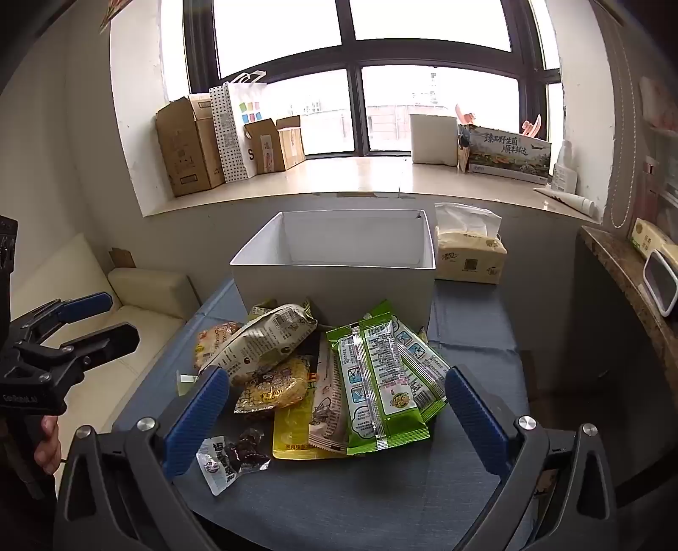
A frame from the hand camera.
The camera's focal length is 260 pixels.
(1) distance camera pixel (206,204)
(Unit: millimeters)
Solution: 670
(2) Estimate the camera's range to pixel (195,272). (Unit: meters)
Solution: 0.864
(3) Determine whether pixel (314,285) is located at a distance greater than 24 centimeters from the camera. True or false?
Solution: True.
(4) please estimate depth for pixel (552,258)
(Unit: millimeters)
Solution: 476
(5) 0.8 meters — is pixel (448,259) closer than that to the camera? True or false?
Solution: True.
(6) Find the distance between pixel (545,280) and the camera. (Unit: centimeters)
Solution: 51.4
